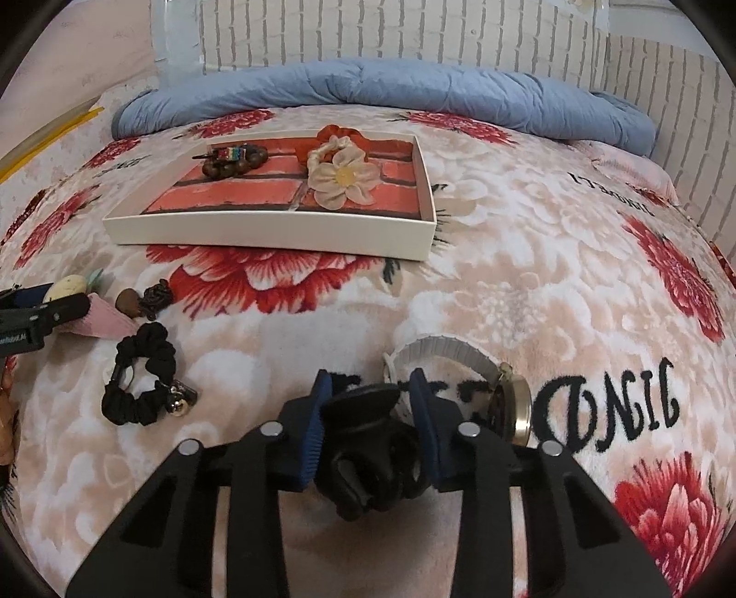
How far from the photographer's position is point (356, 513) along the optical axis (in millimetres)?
84

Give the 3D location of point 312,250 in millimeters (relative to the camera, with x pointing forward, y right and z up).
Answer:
(209, -42, 39)

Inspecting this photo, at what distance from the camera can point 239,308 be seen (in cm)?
17.1

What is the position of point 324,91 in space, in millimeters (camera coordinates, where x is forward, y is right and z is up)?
(620, -121, 581)

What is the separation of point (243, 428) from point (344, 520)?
2.56 inches

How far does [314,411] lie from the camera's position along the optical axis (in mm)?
89

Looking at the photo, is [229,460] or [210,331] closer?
[229,460]

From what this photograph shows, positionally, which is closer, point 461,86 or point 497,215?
point 497,215

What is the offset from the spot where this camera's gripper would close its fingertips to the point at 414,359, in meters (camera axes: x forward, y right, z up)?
(0.016, 0.023, 0.006)

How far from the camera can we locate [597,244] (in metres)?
0.24

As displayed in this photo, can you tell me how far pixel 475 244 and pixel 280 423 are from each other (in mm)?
207

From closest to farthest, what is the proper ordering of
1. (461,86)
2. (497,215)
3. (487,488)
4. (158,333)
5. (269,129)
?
(487,488), (158,333), (497,215), (269,129), (461,86)

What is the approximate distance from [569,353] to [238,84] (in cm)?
97.8

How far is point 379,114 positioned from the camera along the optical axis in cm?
56.6

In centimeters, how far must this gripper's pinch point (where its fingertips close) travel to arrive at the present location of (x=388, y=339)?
3.8

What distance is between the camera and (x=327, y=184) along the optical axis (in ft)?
0.79

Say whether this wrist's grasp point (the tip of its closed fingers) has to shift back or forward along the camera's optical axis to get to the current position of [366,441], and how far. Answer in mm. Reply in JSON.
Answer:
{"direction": "back", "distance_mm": 33}

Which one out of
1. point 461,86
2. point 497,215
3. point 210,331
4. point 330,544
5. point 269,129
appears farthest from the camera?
point 461,86

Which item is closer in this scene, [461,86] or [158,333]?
[158,333]

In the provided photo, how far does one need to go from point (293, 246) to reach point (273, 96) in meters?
0.72

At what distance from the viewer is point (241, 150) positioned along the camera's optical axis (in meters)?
0.29

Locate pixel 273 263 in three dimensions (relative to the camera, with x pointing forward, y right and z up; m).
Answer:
(0.202, -0.071, 0.029)

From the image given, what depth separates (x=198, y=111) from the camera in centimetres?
62.3

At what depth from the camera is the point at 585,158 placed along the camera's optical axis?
537 mm

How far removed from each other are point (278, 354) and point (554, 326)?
0.579ft

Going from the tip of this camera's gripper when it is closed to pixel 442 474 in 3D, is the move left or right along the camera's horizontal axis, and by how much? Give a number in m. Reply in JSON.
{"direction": "right", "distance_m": 0.018}

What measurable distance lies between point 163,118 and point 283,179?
33.55 inches
